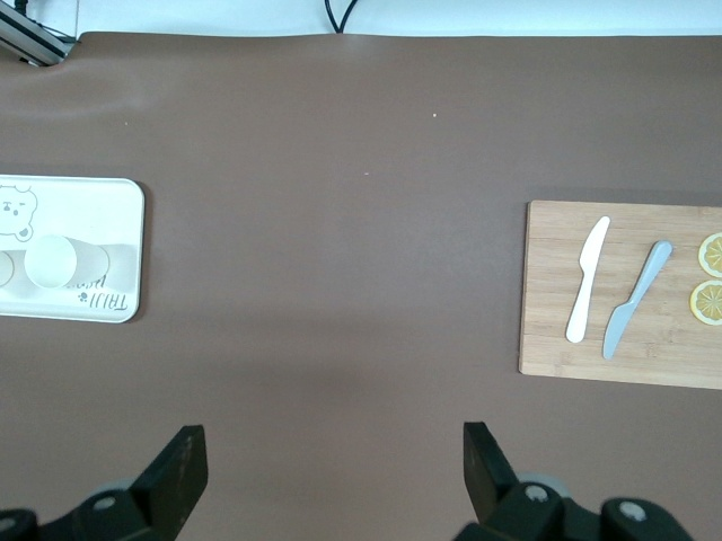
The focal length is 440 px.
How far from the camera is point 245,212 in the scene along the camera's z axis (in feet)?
2.13

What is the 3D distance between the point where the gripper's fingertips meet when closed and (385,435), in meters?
0.49

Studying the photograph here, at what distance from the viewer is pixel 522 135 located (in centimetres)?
60.9

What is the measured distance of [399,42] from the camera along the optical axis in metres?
0.63

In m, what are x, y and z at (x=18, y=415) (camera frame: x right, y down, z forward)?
(-0.548, 0.228, 0.687)

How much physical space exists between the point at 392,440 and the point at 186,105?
58.7 cm

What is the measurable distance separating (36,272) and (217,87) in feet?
1.21

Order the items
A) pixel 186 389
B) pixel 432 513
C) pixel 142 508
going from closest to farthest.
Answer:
1. pixel 142 508
2. pixel 432 513
3. pixel 186 389

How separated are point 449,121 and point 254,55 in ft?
1.01

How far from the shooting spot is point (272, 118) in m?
0.65

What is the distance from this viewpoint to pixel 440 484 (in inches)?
24.22

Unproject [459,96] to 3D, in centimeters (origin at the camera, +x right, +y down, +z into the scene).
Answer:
(13.7, -25.1, 61.9)

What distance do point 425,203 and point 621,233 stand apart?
10.36 inches

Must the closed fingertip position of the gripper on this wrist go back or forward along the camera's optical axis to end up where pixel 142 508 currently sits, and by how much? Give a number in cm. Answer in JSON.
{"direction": "back", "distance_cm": 5.4}

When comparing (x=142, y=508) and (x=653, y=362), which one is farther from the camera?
(x=653, y=362)

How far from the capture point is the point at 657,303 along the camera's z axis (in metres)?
0.57

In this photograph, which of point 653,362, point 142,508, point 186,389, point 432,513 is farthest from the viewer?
point 186,389

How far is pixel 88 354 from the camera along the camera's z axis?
676mm

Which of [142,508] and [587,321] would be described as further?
[587,321]

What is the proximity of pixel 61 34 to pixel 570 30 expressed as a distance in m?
0.78

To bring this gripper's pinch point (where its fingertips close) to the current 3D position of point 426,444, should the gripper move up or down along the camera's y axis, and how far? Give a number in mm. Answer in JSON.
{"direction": "down", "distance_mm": 185}

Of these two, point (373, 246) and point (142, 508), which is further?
point (373, 246)

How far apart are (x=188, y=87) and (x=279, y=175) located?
0.656 ft

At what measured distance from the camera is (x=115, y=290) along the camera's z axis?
0.67 metres

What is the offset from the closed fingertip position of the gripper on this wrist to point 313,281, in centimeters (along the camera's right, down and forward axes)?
(-6.3, -4.7, 47.5)

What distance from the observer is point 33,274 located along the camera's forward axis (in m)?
0.60

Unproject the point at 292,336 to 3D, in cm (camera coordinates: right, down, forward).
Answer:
(-10.4, 9.4, 64.1)
